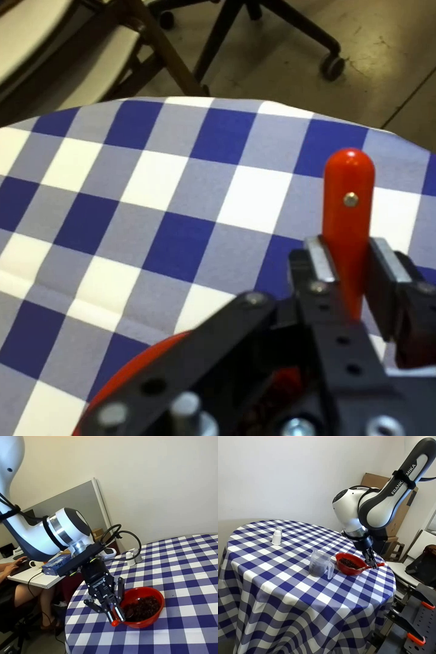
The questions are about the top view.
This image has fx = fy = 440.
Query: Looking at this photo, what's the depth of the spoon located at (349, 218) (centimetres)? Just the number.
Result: 15.2
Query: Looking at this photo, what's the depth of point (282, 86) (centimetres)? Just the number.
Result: 124.4
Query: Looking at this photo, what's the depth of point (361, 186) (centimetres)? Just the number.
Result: 14.9
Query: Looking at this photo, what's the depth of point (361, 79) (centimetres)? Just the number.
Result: 115.7
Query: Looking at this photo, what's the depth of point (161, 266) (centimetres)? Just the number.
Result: 30.3
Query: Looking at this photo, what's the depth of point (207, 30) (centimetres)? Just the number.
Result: 144.5
